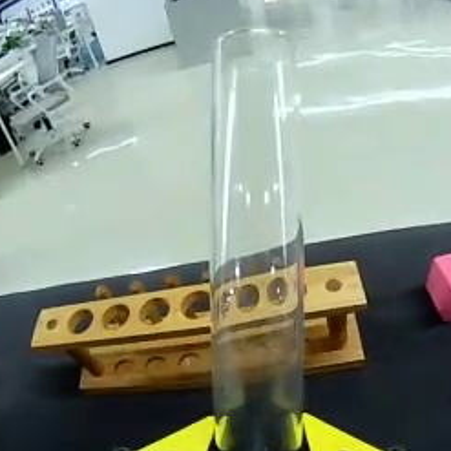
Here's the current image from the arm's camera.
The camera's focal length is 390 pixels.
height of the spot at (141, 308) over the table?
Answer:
Its height is 0.081 m.
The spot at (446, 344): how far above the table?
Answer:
It's 0.000 m up.
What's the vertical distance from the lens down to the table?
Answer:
It's 0.269 m up.
